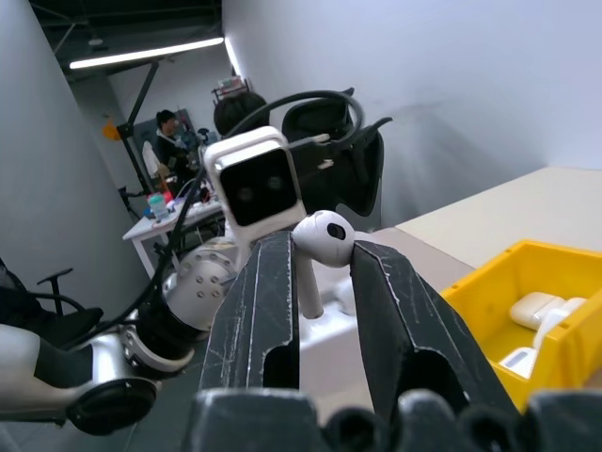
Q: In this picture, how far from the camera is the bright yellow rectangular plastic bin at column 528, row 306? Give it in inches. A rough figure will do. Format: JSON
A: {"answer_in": 15}
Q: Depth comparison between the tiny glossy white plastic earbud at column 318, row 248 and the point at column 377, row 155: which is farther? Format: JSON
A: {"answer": "point at column 377, row 155"}
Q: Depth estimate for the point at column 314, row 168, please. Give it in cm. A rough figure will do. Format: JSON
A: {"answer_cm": 23}
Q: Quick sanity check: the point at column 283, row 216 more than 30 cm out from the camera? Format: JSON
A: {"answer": false}
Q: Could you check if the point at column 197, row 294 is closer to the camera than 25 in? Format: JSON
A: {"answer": true}
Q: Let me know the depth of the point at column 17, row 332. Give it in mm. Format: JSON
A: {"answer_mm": 278}
